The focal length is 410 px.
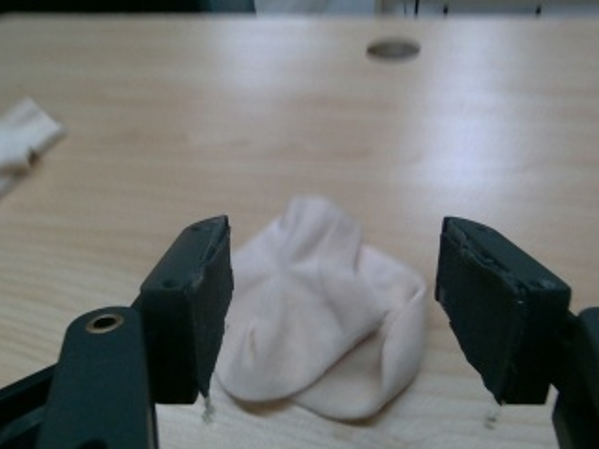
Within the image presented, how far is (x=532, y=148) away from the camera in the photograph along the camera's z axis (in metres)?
0.253

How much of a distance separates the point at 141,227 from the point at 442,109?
0.221 m

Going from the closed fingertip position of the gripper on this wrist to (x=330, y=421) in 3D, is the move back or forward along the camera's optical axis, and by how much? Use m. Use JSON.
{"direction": "forward", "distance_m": 0.039}

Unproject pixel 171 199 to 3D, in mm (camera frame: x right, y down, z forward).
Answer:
(-79, -16, 252)

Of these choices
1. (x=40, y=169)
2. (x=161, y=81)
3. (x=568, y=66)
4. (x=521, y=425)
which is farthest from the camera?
(x=161, y=81)

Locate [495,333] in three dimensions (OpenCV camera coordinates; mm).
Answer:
(36, 20, 74)

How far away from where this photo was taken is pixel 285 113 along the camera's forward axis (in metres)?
0.311

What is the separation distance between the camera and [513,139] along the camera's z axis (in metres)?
0.261

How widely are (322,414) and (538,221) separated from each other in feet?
0.486

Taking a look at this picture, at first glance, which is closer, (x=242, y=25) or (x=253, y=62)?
(x=253, y=62)

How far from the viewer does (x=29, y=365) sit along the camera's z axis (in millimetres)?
181

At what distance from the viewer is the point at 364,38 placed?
0.398m

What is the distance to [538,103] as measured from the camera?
289 millimetres

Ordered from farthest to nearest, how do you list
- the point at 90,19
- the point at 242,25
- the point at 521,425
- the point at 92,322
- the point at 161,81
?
the point at 90,19, the point at 242,25, the point at 161,81, the point at 521,425, the point at 92,322

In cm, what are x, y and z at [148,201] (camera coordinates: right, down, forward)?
(-9.4, -1.5, 25.3)

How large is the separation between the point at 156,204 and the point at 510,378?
8.72 inches

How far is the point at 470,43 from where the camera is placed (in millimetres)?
369

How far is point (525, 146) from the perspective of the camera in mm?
255

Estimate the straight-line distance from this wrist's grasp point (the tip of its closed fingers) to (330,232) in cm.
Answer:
10.6

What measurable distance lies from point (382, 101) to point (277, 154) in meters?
0.097

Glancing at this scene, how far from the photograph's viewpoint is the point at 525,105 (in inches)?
11.34

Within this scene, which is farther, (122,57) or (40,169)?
(122,57)

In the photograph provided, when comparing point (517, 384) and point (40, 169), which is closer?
point (517, 384)

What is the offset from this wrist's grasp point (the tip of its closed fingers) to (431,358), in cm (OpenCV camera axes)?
(4.4, 4.8, 5.3)

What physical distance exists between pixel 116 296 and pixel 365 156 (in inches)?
6.59

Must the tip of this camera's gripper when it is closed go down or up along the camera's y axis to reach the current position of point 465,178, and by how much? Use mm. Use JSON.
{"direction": "up", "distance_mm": 33}

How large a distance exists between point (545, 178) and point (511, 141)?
0.039 m
